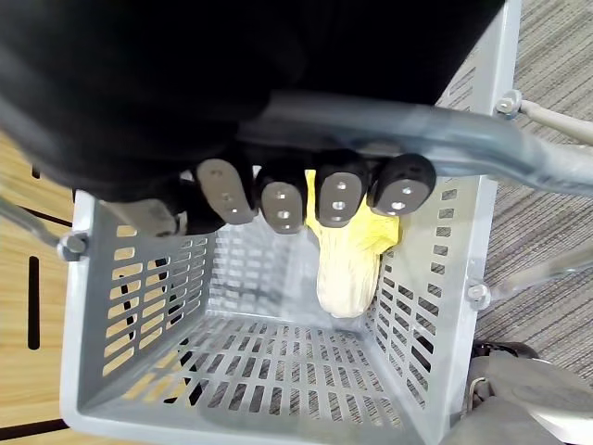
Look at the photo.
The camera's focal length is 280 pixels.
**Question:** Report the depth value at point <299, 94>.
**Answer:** The camera sees point <299, 94> at a depth of 6.3 cm.

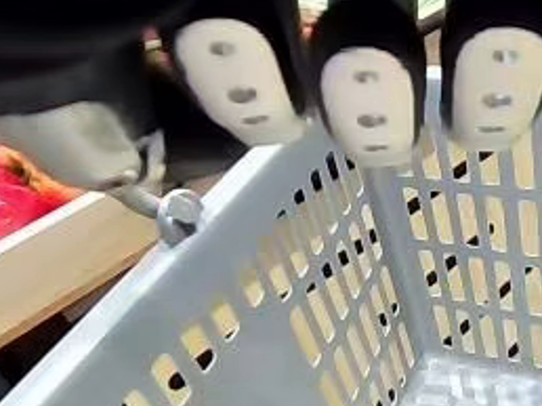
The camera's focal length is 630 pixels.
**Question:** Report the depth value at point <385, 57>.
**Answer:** The camera sees point <385, 57> at a depth of 7.6 cm.

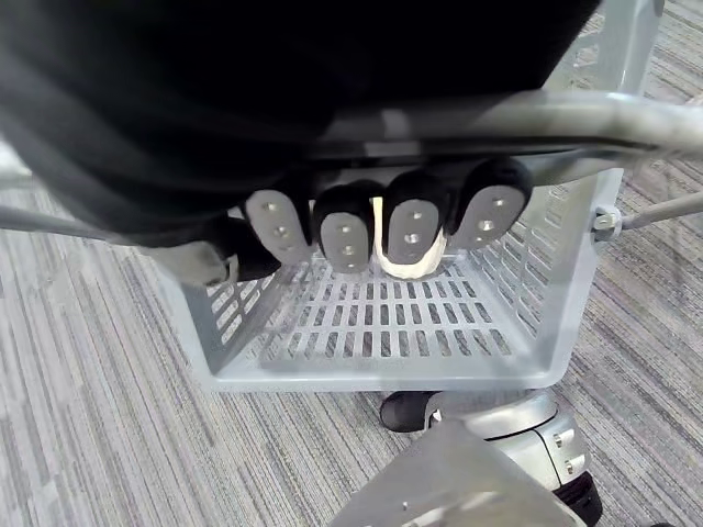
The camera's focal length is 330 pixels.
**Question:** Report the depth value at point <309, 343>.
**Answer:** The camera sees point <309, 343> at a depth of 27.3 cm.

